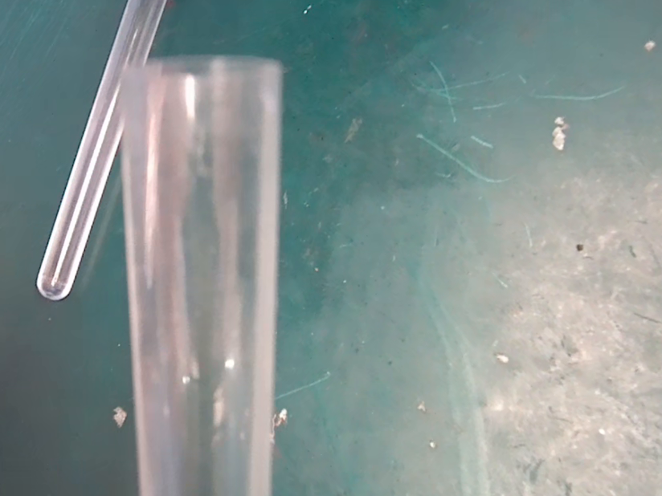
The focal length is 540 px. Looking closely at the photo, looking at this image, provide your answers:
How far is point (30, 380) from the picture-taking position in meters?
0.192

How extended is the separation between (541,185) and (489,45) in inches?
2.10

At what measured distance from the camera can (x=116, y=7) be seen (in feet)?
0.732

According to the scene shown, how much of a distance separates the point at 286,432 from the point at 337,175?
9.1 cm

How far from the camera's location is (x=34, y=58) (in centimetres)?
21.8

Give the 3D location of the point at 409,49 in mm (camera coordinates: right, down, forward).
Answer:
(27, -70, 222)

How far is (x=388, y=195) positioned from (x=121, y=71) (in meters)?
0.120

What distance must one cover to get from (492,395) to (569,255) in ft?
0.170

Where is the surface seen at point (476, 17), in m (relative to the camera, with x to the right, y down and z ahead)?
(0.051, -0.081, 0.226)

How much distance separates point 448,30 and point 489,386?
124 mm

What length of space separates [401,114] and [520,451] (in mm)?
117

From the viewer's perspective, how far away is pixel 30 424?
0.189 meters

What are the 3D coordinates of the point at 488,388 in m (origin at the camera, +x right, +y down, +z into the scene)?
(0.050, 0.045, 0.200)

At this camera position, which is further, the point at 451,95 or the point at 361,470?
the point at 451,95

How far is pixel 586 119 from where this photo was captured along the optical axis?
21.9 centimetres

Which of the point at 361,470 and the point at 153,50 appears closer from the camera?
the point at 361,470

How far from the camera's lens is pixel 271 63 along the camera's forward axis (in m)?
0.219

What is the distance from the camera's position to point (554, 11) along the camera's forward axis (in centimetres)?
22.7

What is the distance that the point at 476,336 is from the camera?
0.203 metres

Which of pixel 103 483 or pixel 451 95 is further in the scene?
pixel 451 95

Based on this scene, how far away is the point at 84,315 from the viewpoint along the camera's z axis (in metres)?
0.198
